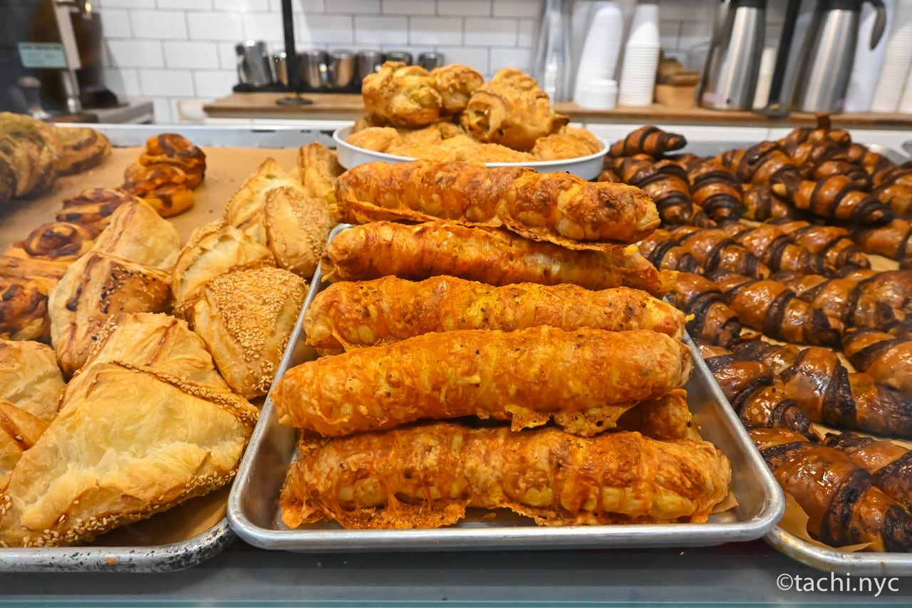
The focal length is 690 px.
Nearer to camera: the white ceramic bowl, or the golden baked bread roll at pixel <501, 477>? golden baked bread roll
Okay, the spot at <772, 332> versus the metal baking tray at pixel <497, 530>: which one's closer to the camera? metal baking tray at pixel <497, 530>
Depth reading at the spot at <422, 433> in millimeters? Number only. 430
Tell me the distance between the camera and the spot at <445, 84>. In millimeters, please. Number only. 825
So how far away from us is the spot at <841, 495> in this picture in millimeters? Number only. 422
